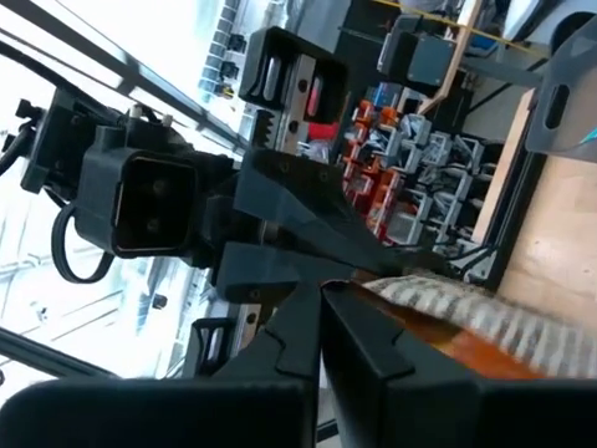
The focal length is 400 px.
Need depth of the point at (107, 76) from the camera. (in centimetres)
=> 189.2 centimeters
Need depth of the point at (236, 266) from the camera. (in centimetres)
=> 18.4 centimeters
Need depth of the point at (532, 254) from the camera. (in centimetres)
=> 56.9 centimeters
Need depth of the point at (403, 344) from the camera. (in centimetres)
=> 6.9 centimeters
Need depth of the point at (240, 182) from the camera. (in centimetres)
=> 18.0 centimeters
